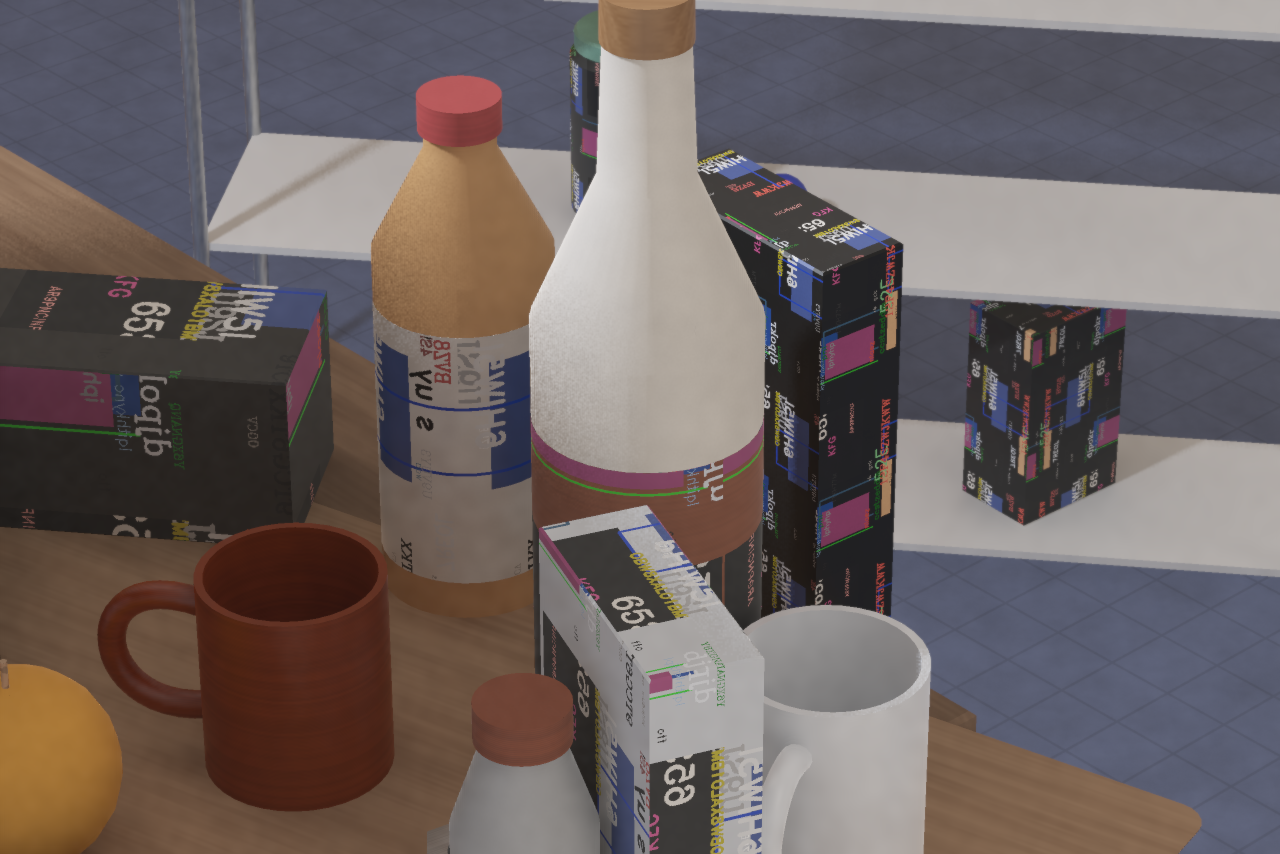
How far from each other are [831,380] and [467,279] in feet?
0.487

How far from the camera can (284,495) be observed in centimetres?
157.7

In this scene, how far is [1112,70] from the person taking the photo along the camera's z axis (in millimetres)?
3821

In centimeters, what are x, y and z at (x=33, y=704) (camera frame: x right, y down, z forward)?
(-19.9, 9.1, 138.6)

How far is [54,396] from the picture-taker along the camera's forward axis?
157.0cm

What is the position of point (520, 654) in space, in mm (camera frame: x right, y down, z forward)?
(-43, 82, 1528)

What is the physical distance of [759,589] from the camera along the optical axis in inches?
55.29

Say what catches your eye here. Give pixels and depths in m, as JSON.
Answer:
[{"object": "bottle", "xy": [457, 362], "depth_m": 1.494}]

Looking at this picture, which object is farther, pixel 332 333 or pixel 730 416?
pixel 332 333

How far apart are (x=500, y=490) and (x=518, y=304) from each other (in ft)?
0.244

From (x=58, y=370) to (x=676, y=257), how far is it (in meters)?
0.330

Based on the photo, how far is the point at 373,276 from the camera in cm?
150.4

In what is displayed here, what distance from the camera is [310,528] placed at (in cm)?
146.0

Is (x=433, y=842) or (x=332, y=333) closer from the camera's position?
(x=433, y=842)

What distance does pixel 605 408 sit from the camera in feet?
4.387

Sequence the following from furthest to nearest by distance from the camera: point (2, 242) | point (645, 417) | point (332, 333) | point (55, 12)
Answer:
point (55, 12) → point (332, 333) → point (2, 242) → point (645, 417)

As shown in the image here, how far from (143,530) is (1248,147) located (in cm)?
223.1

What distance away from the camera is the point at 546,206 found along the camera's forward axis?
10.231 feet
